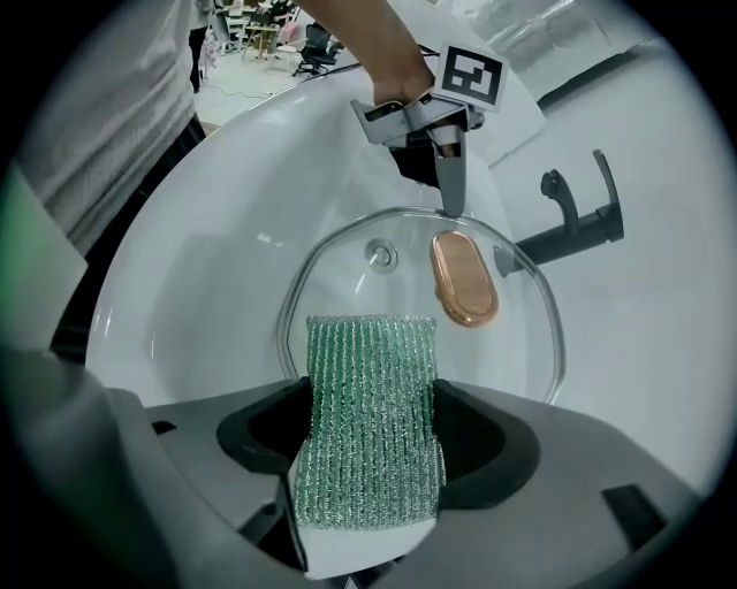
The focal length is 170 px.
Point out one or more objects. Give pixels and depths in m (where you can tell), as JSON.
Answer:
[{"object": "lid", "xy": [346, 281], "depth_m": 0.247}, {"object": "handle", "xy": [608, 213]}, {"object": "sponge", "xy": [372, 413], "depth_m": 0.078}]

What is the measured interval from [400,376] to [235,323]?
185 millimetres

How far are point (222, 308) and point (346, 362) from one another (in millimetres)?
169

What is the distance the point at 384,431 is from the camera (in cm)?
7.4

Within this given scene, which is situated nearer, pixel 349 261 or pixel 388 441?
pixel 388 441

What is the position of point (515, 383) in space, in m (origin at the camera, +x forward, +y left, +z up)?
(0.185, -0.202, -0.125)

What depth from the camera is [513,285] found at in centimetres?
22.6

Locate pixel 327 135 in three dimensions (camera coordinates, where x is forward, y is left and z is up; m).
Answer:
(0.207, 0.066, 0.244)

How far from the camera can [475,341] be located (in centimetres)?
21.2

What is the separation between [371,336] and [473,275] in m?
0.074

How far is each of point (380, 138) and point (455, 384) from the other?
9.29 inches

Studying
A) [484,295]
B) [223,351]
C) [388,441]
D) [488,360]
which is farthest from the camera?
[488,360]

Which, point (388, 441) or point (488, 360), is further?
point (488, 360)

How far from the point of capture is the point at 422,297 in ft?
0.916

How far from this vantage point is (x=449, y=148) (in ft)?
0.456

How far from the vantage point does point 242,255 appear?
0.170 m

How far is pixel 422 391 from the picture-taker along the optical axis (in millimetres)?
84

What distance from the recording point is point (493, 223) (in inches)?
10.15
